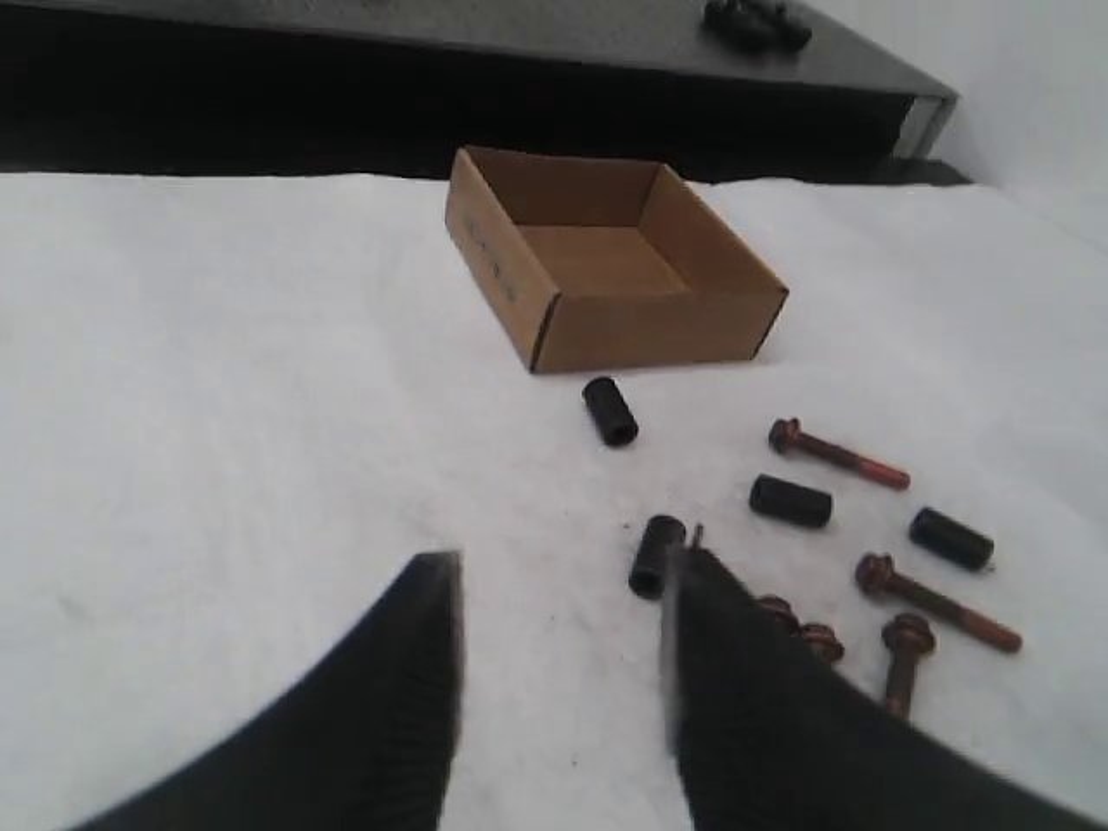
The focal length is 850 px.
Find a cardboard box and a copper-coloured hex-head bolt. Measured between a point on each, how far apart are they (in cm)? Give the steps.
Cardboard box: pixel (606, 269), depth ≈ 53.3 cm
Copper-coloured hex-head bolt: pixel (824, 636), depth ≈ 32.8 cm
Offset in the image plane ≈ 18.1 cm
Depth offset = 53.3 - 32.8 = 20.5 cm
Straight-line distance = √(offset in the image plane² + depth offset²) = √(18.1² + 20.5²) = 27.3 cm
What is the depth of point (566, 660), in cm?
30.7
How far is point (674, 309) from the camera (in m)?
0.439
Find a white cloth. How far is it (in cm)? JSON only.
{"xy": [267, 393], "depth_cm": 37.4}
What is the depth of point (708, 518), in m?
0.384
